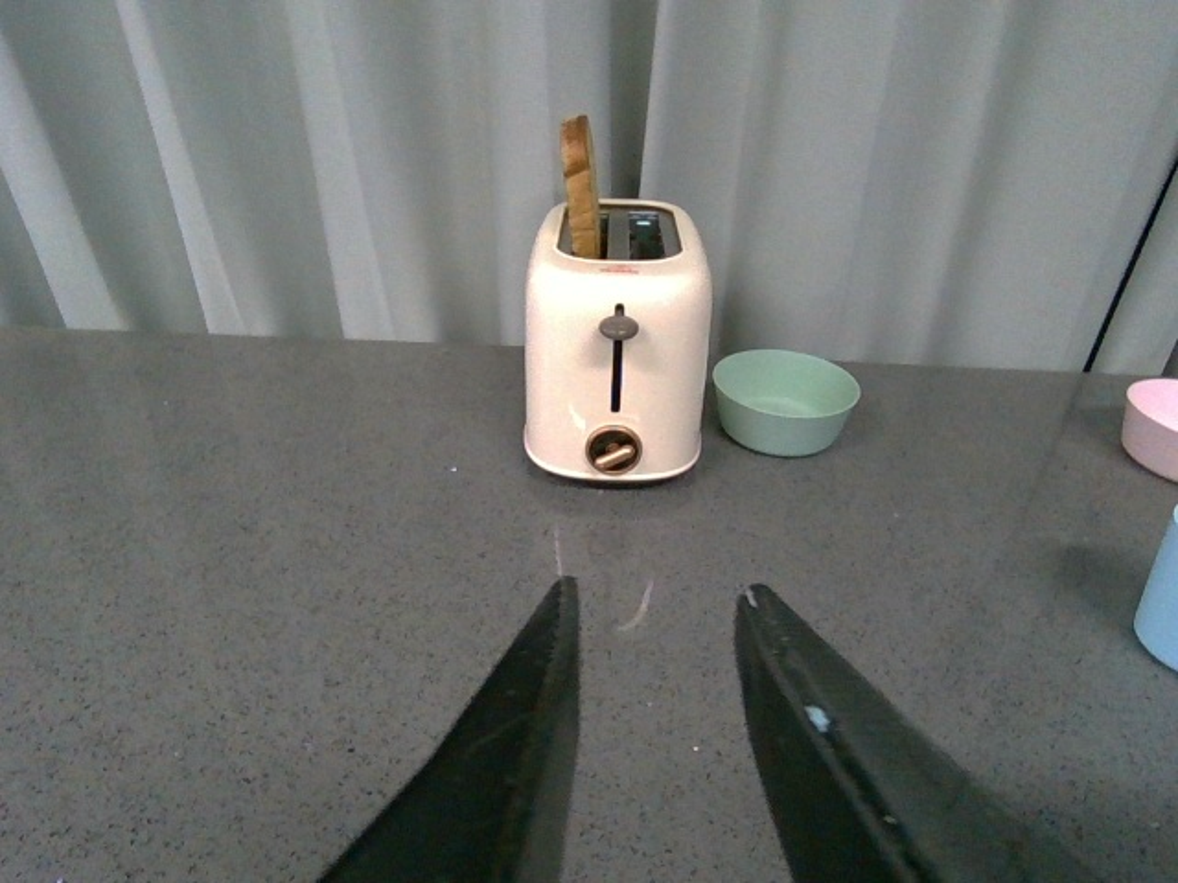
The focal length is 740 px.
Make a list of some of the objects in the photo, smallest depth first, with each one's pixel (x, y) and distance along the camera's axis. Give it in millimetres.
- light blue cup: [1156, 617]; 413 mm
- cream toaster: [617, 343]; 470 mm
- pink bowl: [1149, 433]; 579 mm
- green bowl: [772, 401]; 670 mm

